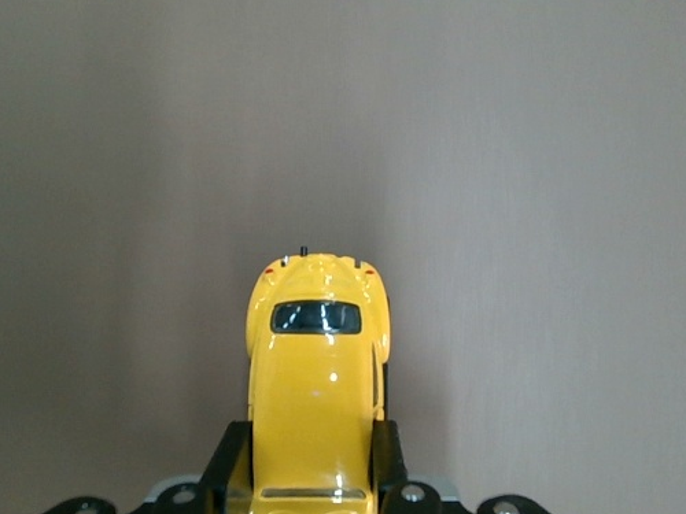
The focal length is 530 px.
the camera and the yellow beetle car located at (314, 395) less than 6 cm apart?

nope

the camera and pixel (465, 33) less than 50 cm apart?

yep

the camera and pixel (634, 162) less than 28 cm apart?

yep

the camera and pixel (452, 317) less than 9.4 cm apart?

nope

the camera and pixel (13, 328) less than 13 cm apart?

nope

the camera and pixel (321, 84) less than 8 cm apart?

nope

